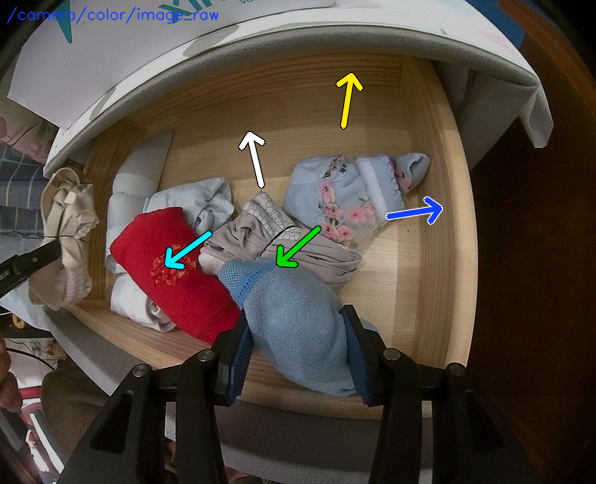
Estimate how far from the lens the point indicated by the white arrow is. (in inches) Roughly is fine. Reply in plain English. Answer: The camera is separated from the point indicated by the white arrow by 8in.
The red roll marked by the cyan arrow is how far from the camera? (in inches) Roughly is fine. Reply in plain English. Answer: The red roll marked by the cyan arrow sits 5in from the camera.
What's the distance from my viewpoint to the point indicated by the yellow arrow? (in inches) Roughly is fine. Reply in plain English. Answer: From where the picture was taken, the point indicated by the yellow arrow is about 7in away.
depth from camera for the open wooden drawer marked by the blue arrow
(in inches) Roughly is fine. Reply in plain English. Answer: In camera coordinates, the open wooden drawer marked by the blue arrow has a depth of 5in.
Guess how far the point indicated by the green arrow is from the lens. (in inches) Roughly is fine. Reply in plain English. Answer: The z-distance from the camera to the point indicated by the green arrow is 4in.
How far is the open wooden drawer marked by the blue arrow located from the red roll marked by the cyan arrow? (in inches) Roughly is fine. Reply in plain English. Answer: In the real scene, the open wooden drawer marked by the blue arrow and the red roll marked by the cyan arrow are separated by 7in, point to point.
